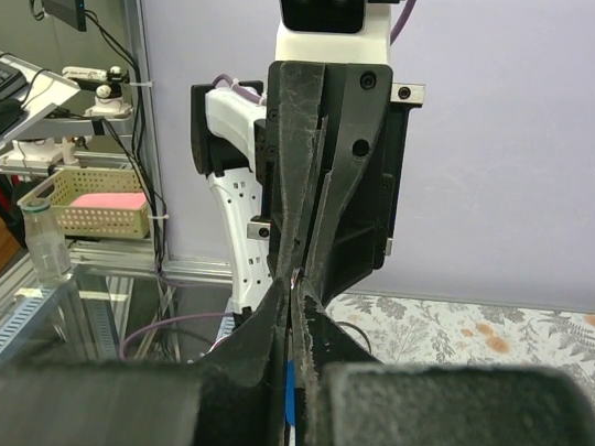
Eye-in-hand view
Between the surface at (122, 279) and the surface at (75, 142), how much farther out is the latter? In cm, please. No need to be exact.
The surface at (75, 142) sits 40 centimeters further back.
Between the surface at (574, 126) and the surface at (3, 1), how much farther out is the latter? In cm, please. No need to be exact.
The surface at (3, 1) sits 142 centimeters further back.
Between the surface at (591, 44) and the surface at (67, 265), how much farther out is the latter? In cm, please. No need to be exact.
The surface at (67, 265) sits 15 centimeters further back.
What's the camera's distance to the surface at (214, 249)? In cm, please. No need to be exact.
It's 93 centimeters away.
